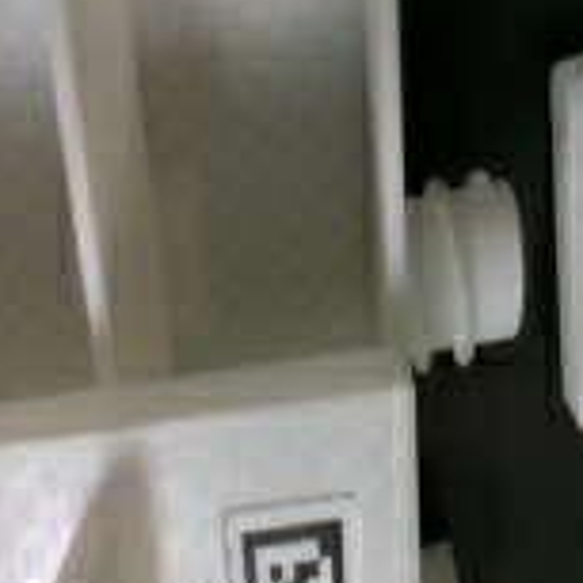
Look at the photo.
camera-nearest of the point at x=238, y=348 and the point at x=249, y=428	point at x=249, y=428
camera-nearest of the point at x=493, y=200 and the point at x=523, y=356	point at x=493, y=200
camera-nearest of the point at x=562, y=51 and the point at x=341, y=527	point at x=341, y=527
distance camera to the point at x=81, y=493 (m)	0.120
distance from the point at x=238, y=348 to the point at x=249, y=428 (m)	0.057
